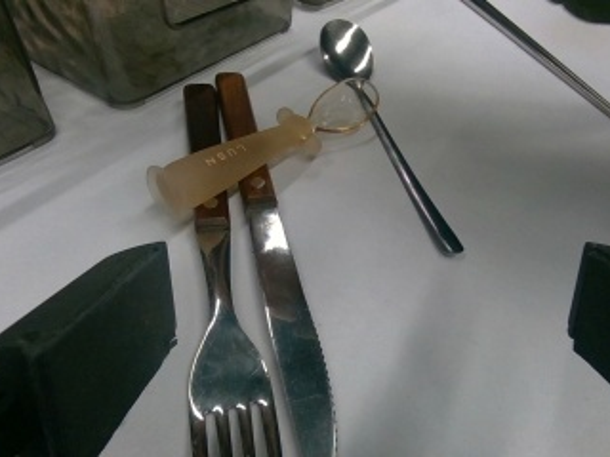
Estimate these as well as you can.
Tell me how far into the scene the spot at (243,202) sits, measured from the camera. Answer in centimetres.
Somewhere near 17.4 centimetres.
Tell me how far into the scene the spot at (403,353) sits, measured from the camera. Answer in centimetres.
Somewhere near 14.1 centimetres.
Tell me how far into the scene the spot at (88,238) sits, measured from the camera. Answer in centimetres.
Somewhere near 16.0 centimetres.
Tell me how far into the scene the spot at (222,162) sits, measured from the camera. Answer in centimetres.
Somewhere near 15.8 centimetres.
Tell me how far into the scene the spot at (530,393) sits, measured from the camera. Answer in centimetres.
Somewhere near 13.5 centimetres.
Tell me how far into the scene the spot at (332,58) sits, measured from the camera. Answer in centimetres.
Somewhere near 25.4 centimetres.
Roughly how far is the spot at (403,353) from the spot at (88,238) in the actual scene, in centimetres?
About 12.2 centimetres, straight-line.
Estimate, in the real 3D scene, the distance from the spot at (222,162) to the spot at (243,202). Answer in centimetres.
It's about 2.2 centimetres.
